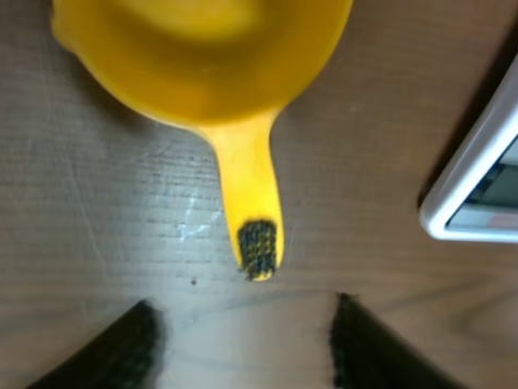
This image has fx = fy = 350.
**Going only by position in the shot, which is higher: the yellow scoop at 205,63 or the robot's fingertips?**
The yellow scoop at 205,63

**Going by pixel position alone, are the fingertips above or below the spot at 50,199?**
Below

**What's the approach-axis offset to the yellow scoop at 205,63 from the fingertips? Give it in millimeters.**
40mm

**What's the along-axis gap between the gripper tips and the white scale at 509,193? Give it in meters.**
0.067m

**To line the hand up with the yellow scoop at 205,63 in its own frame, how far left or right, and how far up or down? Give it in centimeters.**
Left by 1.2cm, up by 6.2cm

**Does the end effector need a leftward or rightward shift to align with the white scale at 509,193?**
Right

